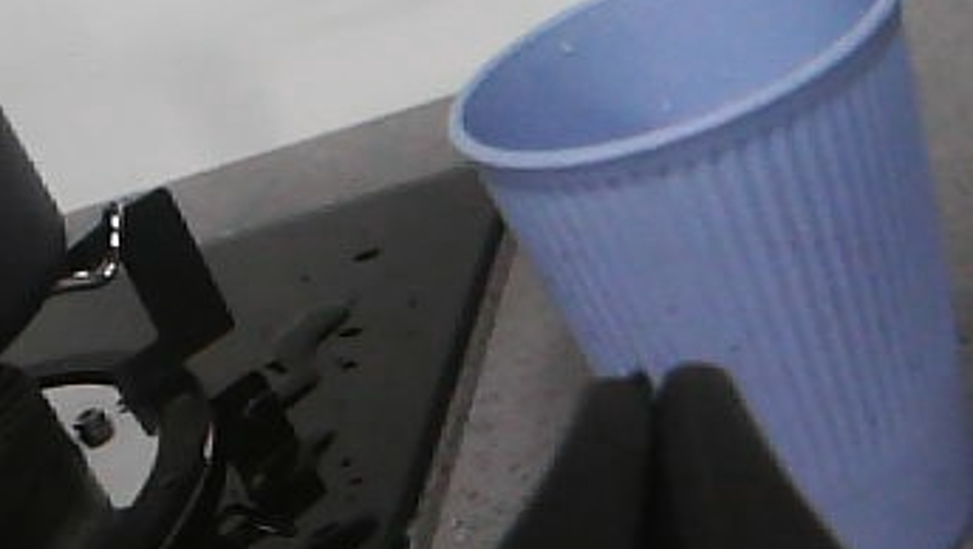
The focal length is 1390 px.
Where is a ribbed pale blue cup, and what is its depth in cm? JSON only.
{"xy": [697, 148], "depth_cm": 21.1}
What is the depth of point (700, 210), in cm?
21.6
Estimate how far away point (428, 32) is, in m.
0.579
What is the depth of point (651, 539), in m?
0.094
